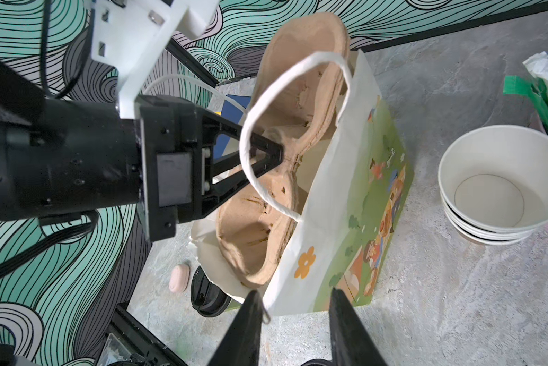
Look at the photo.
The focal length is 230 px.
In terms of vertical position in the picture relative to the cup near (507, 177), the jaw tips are further down.
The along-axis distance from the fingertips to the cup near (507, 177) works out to 6 in.
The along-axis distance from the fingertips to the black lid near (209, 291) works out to 7 in.
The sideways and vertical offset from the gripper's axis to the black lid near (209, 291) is 5 in to the left and 9 in down.
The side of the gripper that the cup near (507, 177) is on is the right.
